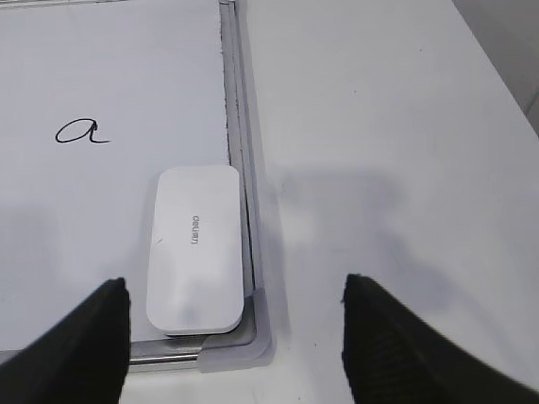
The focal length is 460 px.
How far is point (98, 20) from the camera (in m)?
0.522
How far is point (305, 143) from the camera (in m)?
0.405
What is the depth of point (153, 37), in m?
0.499
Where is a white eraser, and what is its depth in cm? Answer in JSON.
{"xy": [196, 247], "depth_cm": 31.5}
